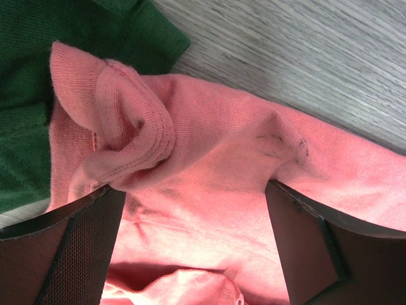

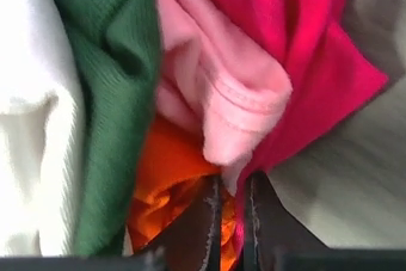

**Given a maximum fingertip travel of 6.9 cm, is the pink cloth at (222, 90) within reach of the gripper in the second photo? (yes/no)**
yes

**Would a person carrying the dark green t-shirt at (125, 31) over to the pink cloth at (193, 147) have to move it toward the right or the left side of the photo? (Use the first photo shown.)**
right

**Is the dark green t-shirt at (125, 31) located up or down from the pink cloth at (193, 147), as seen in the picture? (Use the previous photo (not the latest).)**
up

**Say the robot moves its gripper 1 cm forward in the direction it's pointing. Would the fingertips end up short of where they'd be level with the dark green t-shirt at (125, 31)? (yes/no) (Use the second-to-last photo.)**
yes

